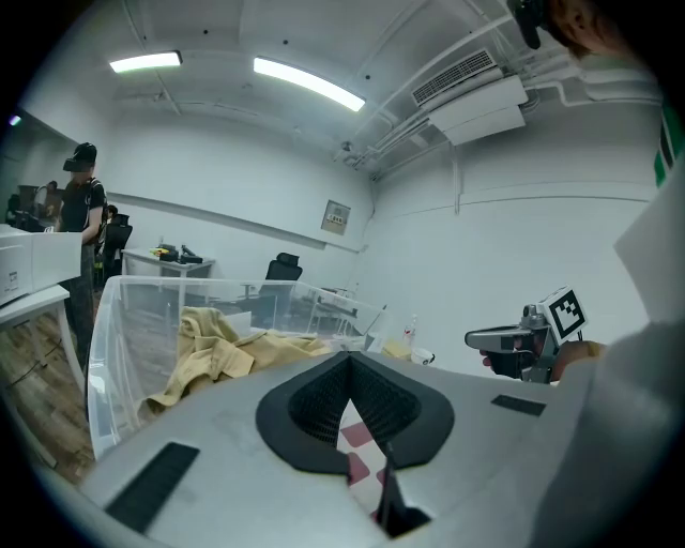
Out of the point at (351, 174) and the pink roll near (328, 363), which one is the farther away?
I'd need a view that shows the pink roll, and this one doesn't.
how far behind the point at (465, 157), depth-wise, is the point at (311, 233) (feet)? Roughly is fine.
About 4ft
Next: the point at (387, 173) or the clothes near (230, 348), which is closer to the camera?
The clothes near (230, 348)
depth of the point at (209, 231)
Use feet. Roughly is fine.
About 7ft
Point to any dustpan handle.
I don't see any dustpan handle in this image.
